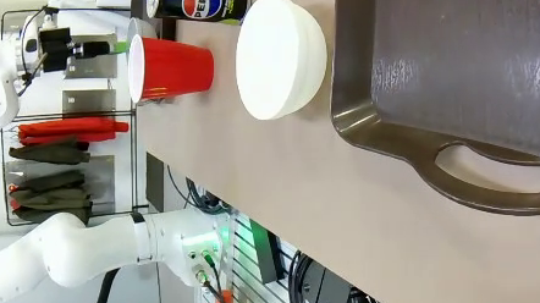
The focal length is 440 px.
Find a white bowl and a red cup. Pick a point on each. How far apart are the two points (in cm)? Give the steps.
White bowl: pixel (282, 49), depth ≈ 35.0 cm
Red cup: pixel (165, 67), depth ≈ 56.3 cm
Gap across the image ≈ 15.0 cm
Depth gap = 56.3 − 35.0 = 21.3 cm
Total distance = √(gap across the image² + depth gap²) = √(15.0² + 21.3²) = 26.1 cm
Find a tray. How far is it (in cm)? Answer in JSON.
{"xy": [485, 18], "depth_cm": 22.4}
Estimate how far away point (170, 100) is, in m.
0.801
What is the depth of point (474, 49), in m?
0.236
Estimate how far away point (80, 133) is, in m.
3.685
